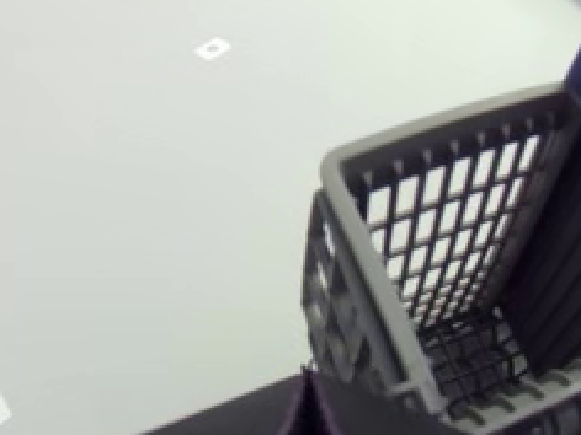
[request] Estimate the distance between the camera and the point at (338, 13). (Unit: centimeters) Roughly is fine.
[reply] It's 34 cm away.
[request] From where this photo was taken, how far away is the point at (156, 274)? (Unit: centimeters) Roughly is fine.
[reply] It's roughly 23 cm from the lens.
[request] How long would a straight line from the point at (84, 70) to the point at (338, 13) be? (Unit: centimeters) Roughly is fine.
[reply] approx 16 cm
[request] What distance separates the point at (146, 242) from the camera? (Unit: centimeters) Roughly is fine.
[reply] 24 cm.
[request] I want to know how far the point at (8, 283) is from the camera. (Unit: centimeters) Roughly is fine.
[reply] Roughly 23 cm from the viewpoint.
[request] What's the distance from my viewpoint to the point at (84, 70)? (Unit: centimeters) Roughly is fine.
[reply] 32 cm or so.
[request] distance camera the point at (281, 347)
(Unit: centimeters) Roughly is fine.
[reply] Somewhere near 21 cm.
